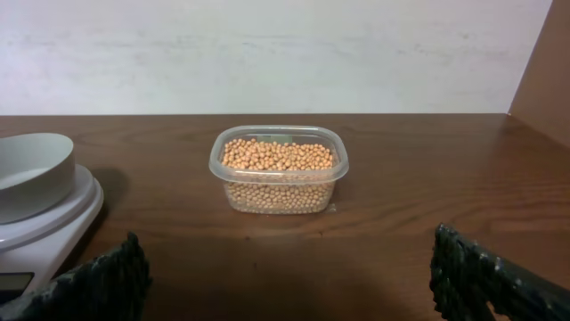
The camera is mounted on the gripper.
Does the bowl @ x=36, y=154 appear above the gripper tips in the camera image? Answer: Yes
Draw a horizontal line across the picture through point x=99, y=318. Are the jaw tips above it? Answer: Yes
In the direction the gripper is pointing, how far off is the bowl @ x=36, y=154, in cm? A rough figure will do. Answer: About 22 cm
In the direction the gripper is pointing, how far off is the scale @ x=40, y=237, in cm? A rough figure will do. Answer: About 15 cm
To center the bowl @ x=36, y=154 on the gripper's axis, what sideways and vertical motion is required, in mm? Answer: Left by 278 mm / down by 58 mm
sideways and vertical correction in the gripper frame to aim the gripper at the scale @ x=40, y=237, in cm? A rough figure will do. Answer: Left by 23 cm / down by 11 cm
